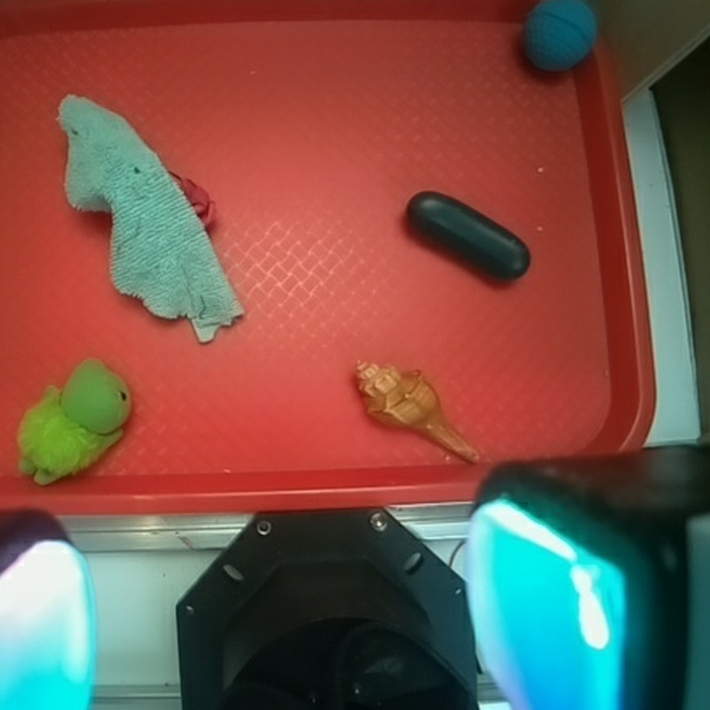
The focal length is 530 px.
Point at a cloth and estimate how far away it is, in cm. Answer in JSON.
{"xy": [137, 236], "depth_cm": 25.6}
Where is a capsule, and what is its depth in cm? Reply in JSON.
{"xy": [468, 236], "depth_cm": 28.2}
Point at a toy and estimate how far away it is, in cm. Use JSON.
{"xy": [73, 421], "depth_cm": 26.5}
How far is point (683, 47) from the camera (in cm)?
23.8
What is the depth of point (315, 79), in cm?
30.6
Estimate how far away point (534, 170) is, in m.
0.304
